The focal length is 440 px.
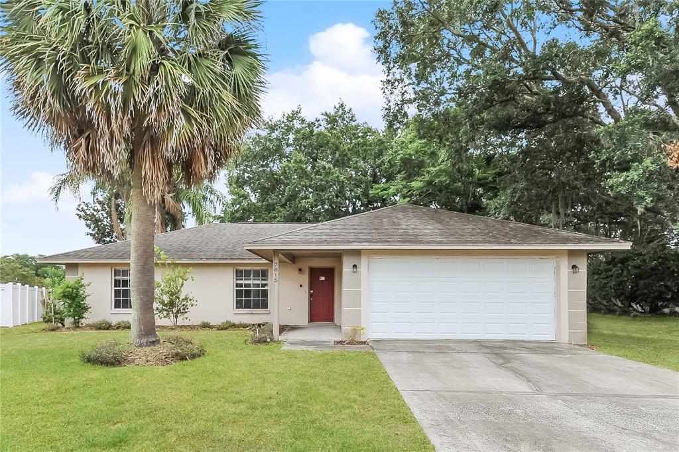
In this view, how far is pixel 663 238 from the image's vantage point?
2089 centimetres

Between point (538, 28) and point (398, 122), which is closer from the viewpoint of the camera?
point (538, 28)

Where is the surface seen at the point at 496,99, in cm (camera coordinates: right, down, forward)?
(506, -408, 1430)

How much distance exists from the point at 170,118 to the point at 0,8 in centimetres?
384

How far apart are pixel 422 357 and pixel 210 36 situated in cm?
777

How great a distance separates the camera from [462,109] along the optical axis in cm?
1455

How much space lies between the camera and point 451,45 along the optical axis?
605 inches

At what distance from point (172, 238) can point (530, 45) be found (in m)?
14.5

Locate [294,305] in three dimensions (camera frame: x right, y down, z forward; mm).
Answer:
(-1553, 2749, 15422)

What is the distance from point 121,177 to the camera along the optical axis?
32.8 ft

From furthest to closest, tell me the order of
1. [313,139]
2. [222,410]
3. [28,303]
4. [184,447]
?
1. [313,139]
2. [28,303]
3. [222,410]
4. [184,447]

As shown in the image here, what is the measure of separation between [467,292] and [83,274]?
12.2 meters

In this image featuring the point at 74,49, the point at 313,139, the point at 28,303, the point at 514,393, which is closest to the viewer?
the point at 514,393

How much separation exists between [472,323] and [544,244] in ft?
8.83

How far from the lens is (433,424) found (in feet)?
16.9

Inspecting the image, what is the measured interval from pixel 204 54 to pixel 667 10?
10992 mm

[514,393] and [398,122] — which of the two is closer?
[514,393]

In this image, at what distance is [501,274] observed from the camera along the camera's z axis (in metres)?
11.5

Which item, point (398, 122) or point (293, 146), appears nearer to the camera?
point (398, 122)

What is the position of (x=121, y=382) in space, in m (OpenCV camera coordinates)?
(-3.38, 2.43, 6.91)

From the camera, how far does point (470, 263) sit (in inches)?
455

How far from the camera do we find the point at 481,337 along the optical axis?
451 inches

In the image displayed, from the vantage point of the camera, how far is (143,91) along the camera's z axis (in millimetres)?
8227
